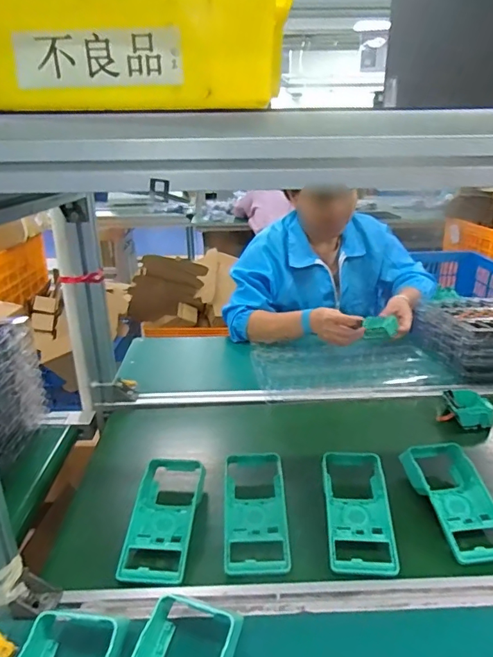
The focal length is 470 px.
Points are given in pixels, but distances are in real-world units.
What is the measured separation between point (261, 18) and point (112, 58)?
112mm

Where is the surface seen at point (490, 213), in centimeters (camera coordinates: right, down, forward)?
(120.4, -56.5, 229.7)

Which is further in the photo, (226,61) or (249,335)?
(249,335)

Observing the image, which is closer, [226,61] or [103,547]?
[226,61]

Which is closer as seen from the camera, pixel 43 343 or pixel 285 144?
pixel 285 144

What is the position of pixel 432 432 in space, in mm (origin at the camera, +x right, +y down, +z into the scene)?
(343, 192, 858)

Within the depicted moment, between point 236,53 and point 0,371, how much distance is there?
60.8 cm

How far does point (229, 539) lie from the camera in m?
0.585

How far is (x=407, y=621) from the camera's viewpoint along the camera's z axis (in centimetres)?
50.4

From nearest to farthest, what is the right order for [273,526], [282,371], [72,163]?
1. [72,163]
2. [273,526]
3. [282,371]

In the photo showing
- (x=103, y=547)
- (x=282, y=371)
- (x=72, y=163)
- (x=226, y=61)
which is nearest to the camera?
(x=226, y=61)

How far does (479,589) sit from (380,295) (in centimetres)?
85.6

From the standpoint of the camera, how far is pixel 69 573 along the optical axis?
61.8cm

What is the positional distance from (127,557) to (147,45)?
544 millimetres

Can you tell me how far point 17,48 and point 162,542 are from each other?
1.750ft

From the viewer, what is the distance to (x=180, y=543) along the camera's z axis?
580 mm

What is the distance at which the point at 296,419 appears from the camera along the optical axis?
2.942 ft

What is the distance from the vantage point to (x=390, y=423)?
35.35 inches

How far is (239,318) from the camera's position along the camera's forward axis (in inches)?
45.21

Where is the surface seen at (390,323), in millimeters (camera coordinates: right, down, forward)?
(324, -11, 1049)

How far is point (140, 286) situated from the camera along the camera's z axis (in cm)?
202.5

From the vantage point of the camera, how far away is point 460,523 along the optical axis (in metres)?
0.594

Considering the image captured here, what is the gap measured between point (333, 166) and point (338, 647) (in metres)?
0.486
